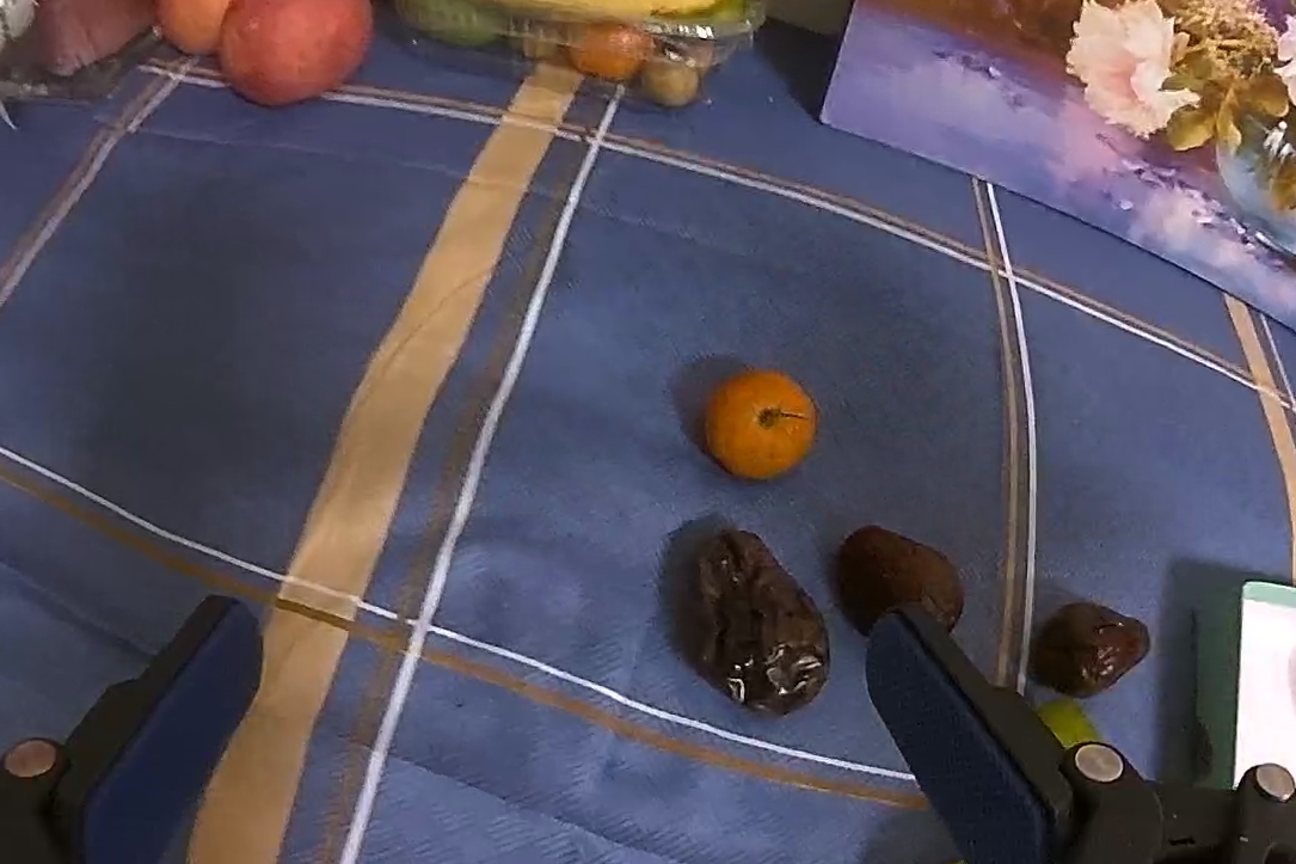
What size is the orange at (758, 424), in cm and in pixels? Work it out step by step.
True size ≈ 3.5 cm
Endpoints: (704, 424), (815, 424)
Size in the image = 815 - 704 = 111 px
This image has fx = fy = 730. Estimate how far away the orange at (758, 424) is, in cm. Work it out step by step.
Distance = focal length * true size / size in the image = 730 * 3.5 / 111 = 23.0 cm
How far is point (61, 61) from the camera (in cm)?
30.7
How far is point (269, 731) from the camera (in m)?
0.180
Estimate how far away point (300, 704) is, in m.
0.185
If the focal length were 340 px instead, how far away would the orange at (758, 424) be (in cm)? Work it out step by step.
Distance = focal length * true size / size in the image = 340 * 3.5 / 111 = 10.7 cm
